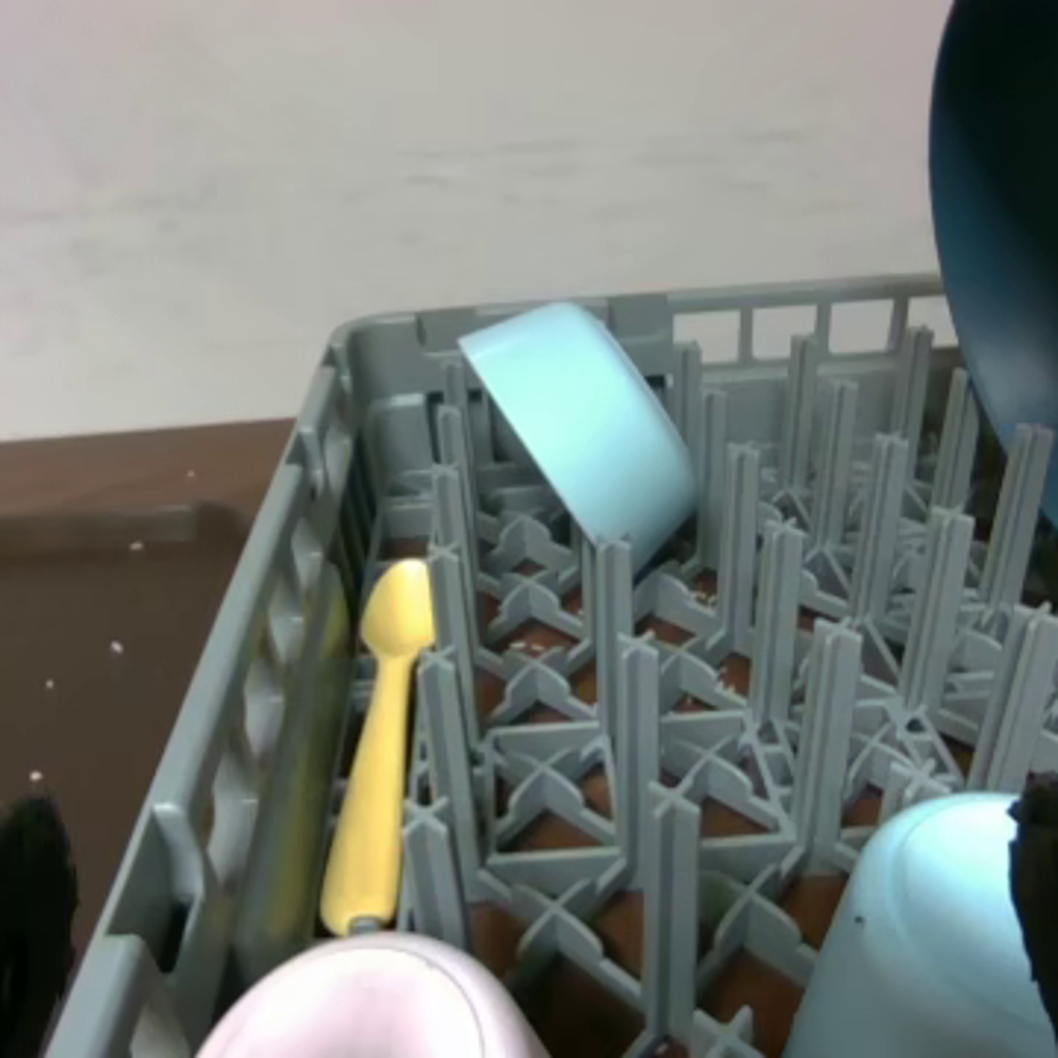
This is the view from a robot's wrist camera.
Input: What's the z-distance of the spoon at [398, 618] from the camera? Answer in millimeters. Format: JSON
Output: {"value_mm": 367}
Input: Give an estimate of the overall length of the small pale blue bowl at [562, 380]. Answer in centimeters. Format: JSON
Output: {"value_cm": 10}
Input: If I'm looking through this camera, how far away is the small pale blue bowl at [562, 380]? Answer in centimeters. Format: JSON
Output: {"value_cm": 35}
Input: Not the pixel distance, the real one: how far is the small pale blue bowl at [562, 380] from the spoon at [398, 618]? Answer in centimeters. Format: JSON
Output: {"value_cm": 11}
